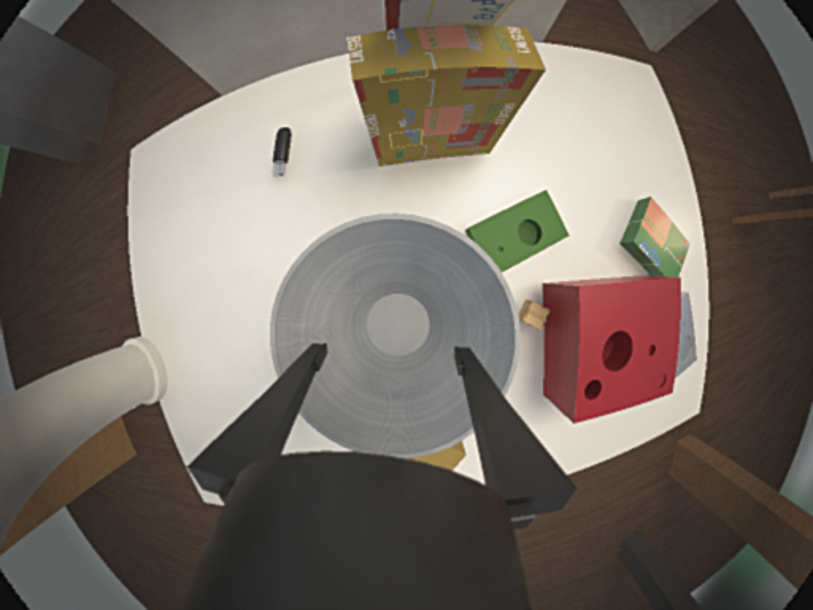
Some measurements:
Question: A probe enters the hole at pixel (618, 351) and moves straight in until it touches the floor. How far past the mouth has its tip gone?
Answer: 2.9 cm

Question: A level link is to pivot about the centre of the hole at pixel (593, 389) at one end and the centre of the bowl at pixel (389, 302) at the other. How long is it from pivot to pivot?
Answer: 17.3 cm

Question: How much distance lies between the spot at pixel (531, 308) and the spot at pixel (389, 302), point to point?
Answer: 13.0 cm

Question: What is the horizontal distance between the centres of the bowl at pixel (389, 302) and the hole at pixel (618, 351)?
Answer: 19.0 cm

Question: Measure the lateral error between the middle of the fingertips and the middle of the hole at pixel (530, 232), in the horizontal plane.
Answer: 14.7 cm

